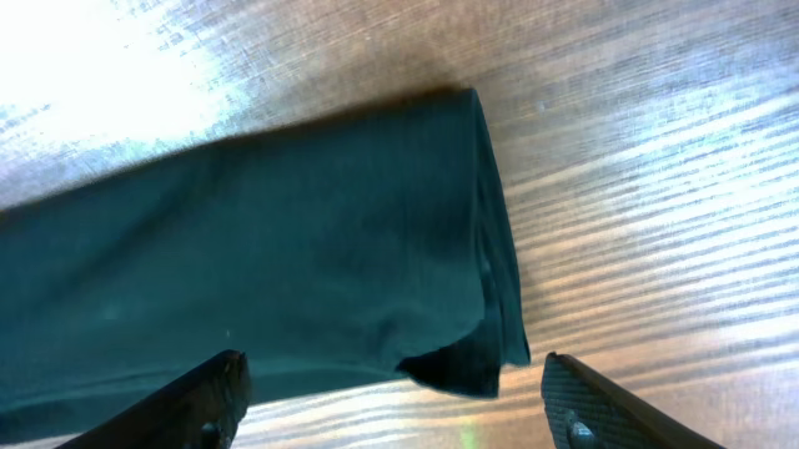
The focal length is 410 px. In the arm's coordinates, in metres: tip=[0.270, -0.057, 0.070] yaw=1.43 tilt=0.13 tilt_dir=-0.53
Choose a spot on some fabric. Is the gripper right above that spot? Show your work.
Fabric: pixel (301, 247)
Spot straight below the gripper: (405, 215)
Error right in the image ≈ -0.043 m
Error up in the image ≈ -0.017 m
Image right, in the arm's axes = (cos(yaw), sin(yaw)) = (cos(1.43), sin(1.43)) = (0.140, 0.990)
Image up, in the arm's axes = (-sin(yaw), cos(yaw)) = (-0.990, 0.140)
Move = error right × image right + error up × image up = -0.043 × (0.140, 0.990) + (-0.017) × (-0.990, 0.140) = (0.011, -0.045) m
New position = tip + move = (0.270, -0.057) + (0.011, -0.045) = (0.281, -0.102) m
Distance to move = √(0.011² + (-0.045)²) = 0.046 m
Lined up (within 0.02 m)? 0.046 ≥ 0.02, so no
